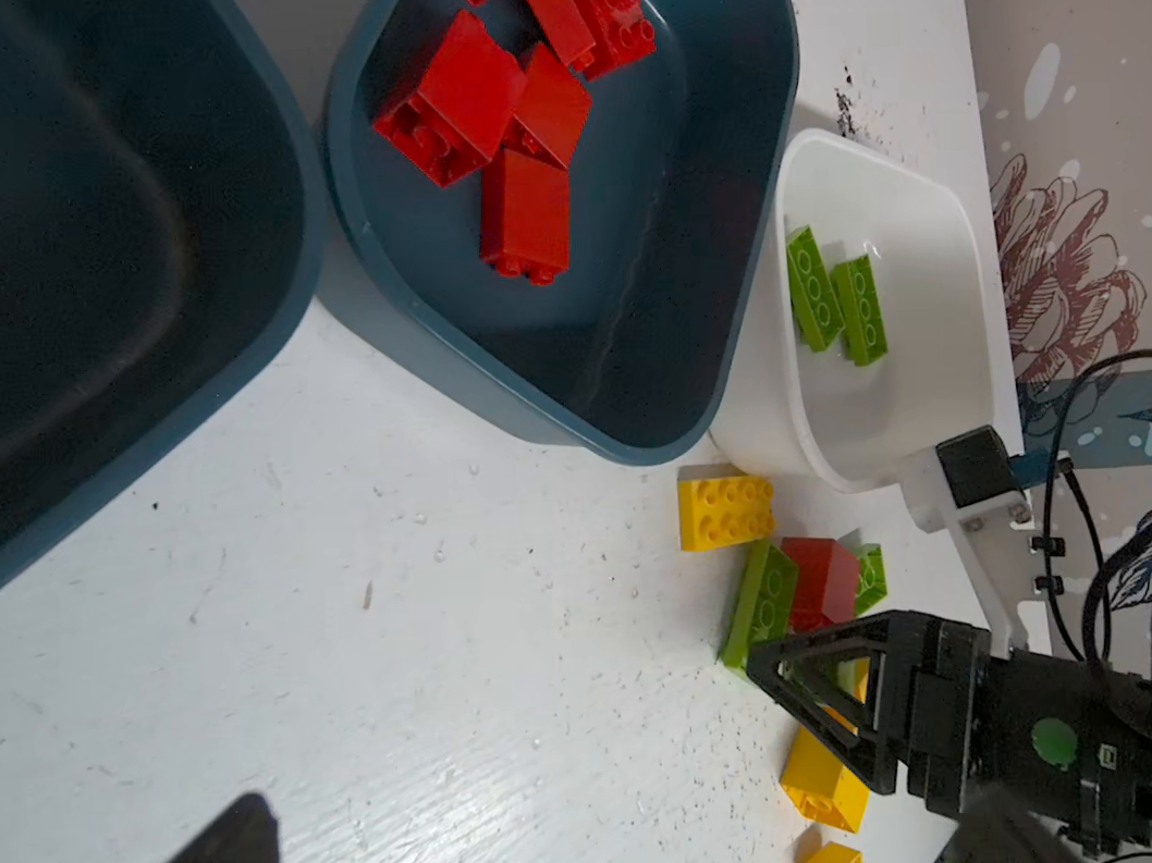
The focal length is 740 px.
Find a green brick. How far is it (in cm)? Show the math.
Position in the image: (821, 323)
Endpoints: (792, 235), (829, 347)
Apparent size = sqrt((829 - 792)^2 + (347 - 235)^2) = 118 px
Physical size: about 6.9 cm
Distance = focal length * physical size / apparent size = 740 * 6.9 / 118 = 43.3 cm
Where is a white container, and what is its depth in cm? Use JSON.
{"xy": [835, 405], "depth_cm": 46.3}
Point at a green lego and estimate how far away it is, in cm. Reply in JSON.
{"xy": [770, 572], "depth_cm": 38.2}
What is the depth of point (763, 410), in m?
0.330
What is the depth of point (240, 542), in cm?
21.7
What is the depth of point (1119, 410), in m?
0.708
